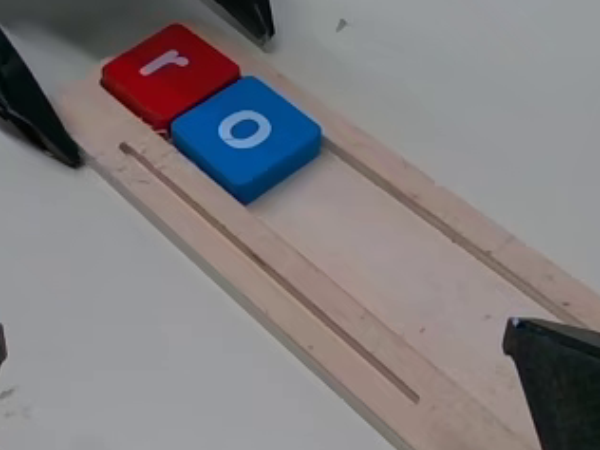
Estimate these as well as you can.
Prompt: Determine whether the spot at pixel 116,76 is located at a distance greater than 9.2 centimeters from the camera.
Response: yes

